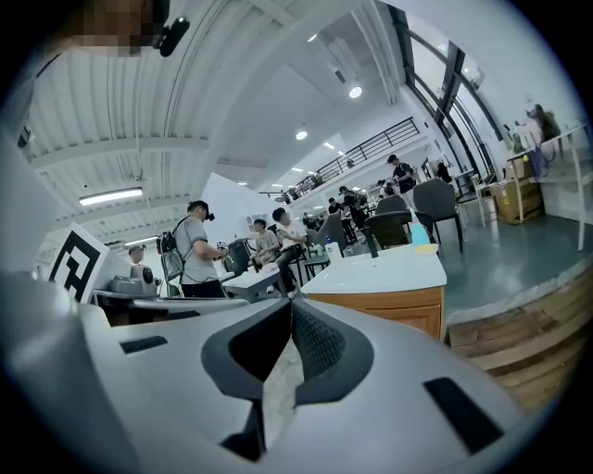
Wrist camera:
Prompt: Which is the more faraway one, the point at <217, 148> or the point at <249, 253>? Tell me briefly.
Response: The point at <249, 253>, I'd say.

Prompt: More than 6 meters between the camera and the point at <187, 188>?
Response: Nope

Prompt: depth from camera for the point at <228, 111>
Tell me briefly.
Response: Roughly 1.2 meters.

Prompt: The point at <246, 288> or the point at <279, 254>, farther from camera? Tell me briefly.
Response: The point at <279, 254> lies farther out.

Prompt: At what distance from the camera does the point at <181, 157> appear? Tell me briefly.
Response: Depth: 1.8 meters.

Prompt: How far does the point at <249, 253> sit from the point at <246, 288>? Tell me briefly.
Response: Roughly 1.8 meters in a straight line.

